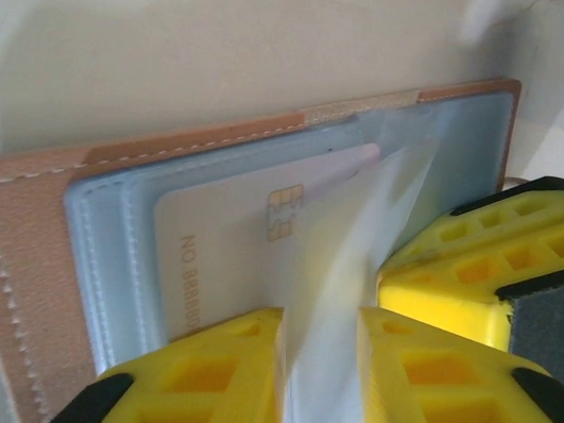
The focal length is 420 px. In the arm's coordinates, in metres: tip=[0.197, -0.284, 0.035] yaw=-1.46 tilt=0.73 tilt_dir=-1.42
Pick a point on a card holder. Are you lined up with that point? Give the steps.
Card holder: pixel (24, 269)
Going straight down, the gripper lands at: (293, 305)
Gap right in the image ≈ -0.047 m
Gap up in the image ≈ 0.030 m
Image right, in the arm's axes = (cos(yaw), sin(yaw)) = (cos(-1.46), sin(-1.46)) = (0.111, -0.994)
Image up, in the arm's axes = (-sin(yaw), cos(yaw)) = (0.994, 0.111)
Move = gap right × image right + gap up × image up = -0.047 × (0.111, -0.994) + 0.030 × (0.994, 0.111) = (0.025, 0.050) m
New position = tip + move = (0.197, -0.284) + (0.025, 0.050) = (0.222, -0.234) m
Distance to move = √(0.025² + 0.050²) = 0.056 m
Lined up (within 0.02 m)? 0.056 ≥ 0.02, so no
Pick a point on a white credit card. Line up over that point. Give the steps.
White credit card: pixel (225, 242)
Going straight down, the gripper lands at: (293, 305)
Gap right in the image ≈ -0.015 m
Gap up in the image ≈ 0.024 m
Image right, in the arm's axes = (cos(yaw), sin(yaw)) = (cos(-1.46), sin(-1.46)) = (0.111, -0.994)
Image up, in the arm's axes = (-sin(yaw), cos(yaw)) = (0.994, 0.111)
Move = gap right × image right + gap up × image up = -0.015 × (0.111, -0.994) + 0.024 × (0.994, 0.111) = (0.022, 0.018) m
New position = tip + move = (0.197, -0.284) + (0.022, 0.018) = (0.219, -0.266) m
Distance to move = √(0.022² + 0.018²) = 0.028 m
Lined up already (within 0.02 m)? 0.028 ≥ 0.02, so no
